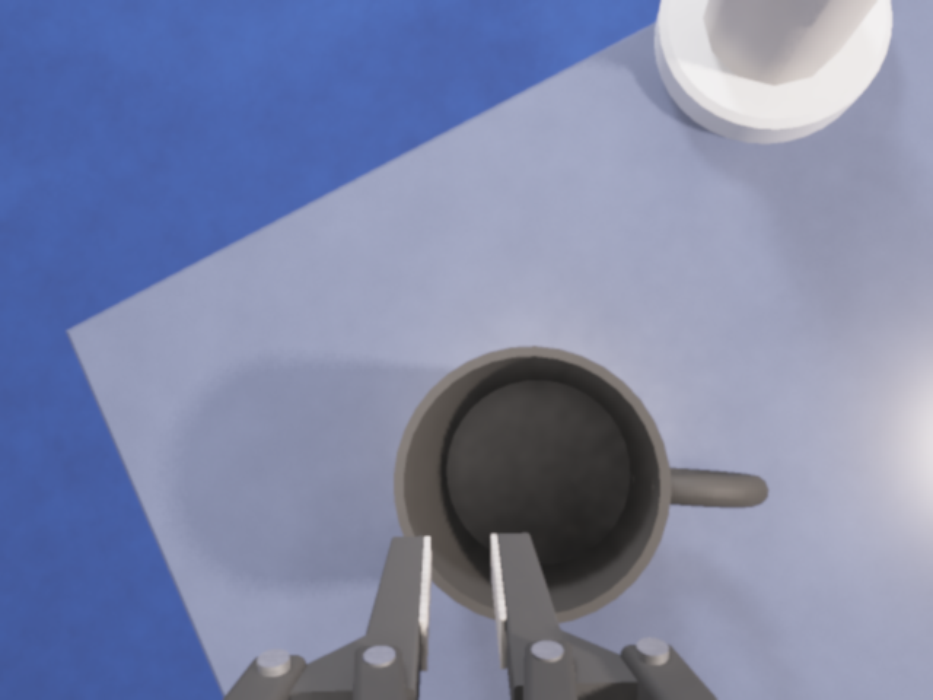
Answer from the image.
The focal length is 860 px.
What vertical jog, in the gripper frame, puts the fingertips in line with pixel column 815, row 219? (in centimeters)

In the tool frame, the up-or-down offset from the tool line to pixel column 815, row 219 is 4.7 cm up.

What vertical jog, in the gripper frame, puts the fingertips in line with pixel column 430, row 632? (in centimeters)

In the tool frame, the up-or-down offset from the tool line to pixel column 430, row 632 is 11.6 cm down.

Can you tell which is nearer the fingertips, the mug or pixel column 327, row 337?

Of the mug and pixel column 327, row 337, the fingers are closer to the mug.

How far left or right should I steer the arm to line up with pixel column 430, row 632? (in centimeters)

The left/right displacement of pixel column 430, row 632 relative to the tool tip is 1.1 cm left.

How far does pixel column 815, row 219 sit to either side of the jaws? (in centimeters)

Measured sideways from the fingers, the position of pixel column 815, row 219 is 14.7 cm right.

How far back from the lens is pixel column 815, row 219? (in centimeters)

The depth of pixel column 815, row 219 is 35.2 cm.

